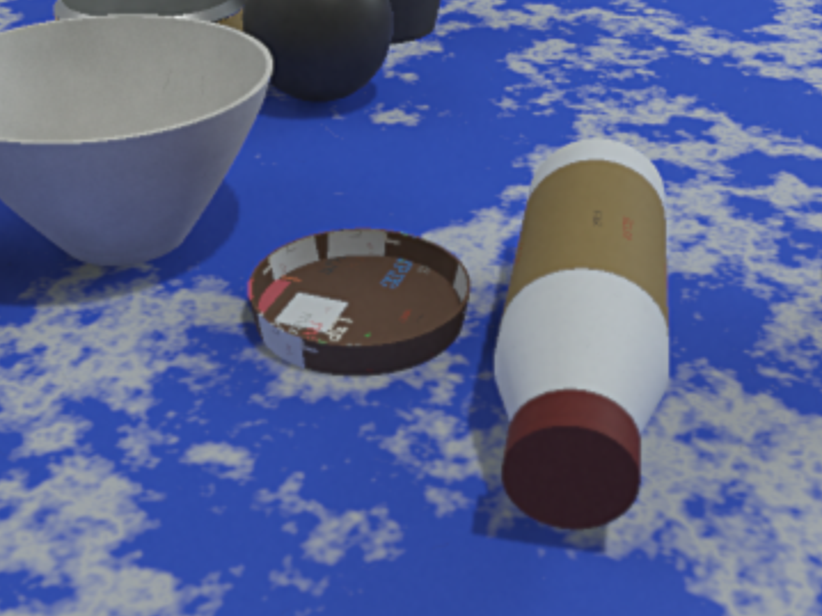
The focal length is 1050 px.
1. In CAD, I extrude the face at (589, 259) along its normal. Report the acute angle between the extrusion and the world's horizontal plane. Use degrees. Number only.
88
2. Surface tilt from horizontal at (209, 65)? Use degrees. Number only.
64
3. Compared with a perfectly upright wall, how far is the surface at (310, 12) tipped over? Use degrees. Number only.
26
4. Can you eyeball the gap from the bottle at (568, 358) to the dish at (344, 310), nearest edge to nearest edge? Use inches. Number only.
0.5
